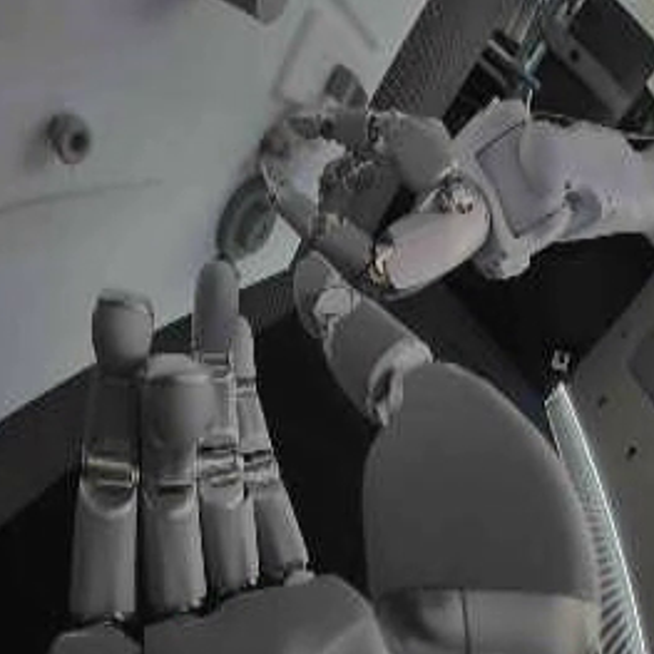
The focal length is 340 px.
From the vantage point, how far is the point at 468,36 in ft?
1.510

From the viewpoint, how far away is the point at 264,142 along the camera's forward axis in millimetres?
226

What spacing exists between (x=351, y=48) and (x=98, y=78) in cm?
20.2

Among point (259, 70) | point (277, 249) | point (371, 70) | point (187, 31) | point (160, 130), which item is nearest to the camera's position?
point (187, 31)

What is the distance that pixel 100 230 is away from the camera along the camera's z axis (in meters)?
0.142

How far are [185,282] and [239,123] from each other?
0.102 m

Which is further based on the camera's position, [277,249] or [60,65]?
[277,249]

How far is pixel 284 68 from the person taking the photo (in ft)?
0.632

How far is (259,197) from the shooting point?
0.241 m

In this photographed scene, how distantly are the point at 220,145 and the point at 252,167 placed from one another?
0.150 feet

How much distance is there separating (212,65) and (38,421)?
7.90 inches

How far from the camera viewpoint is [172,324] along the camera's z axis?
0.256 metres

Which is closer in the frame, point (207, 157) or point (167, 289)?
point (207, 157)

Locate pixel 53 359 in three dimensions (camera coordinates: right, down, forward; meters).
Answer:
(-0.156, 0.010, 0.153)

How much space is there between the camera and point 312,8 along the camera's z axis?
17.5cm

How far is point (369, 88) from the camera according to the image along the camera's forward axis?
30.8 cm

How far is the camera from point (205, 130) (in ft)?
0.556

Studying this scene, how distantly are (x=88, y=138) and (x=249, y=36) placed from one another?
0.330ft

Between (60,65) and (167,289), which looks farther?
(167,289)

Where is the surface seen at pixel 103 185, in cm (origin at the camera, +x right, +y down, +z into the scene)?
(-10.0, -5.5, 12.8)

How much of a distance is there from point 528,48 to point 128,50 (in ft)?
4.490

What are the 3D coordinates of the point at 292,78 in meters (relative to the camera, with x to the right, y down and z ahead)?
(-0.022, -0.134, 0.205)

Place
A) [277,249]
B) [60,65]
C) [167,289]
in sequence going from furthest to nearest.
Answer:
1. [277,249]
2. [167,289]
3. [60,65]
